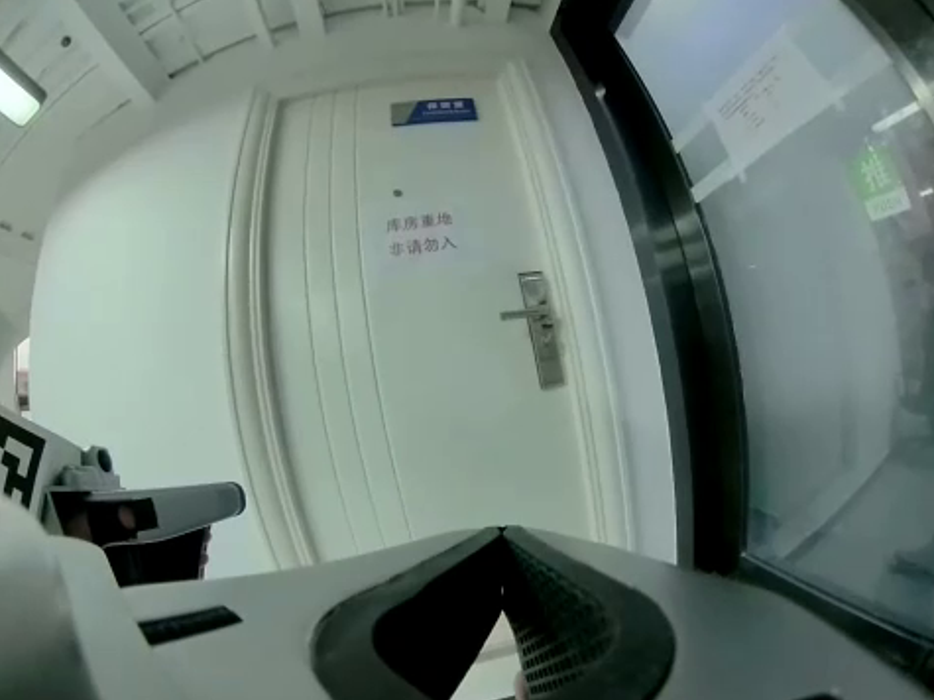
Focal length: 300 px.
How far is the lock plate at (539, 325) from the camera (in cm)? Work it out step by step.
Actual size ≈ 33.0 cm
Opposite edges: (518, 275), (547, 387)
Size in the image = √((547 − 518)² + (387 − 275)²) = 116 px
Distance from the camera = focal length × actual size ÷ size in the image = 300 × 33.0 ÷ 116 = 85.3 cm
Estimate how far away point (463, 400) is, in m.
0.782
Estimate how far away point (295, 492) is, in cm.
68.0
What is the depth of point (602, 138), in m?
0.855
